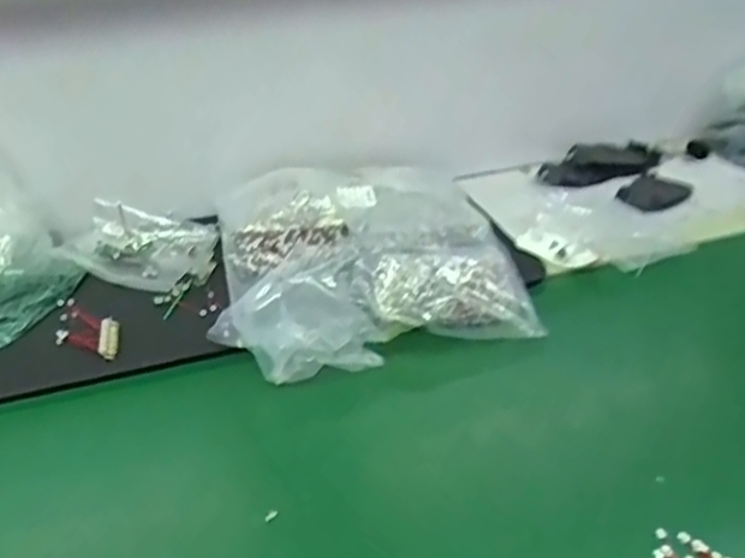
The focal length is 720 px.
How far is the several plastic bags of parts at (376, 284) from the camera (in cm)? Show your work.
Opposite edges: (207, 337), (521, 280)
Real span ≈ 33.7 cm
Apparent span = √((521 - 207)² + (337 - 280)²) = 319 px
Depth = focal length × real span / apparent span = 720 × 33.7 / 319 = 76.1 cm
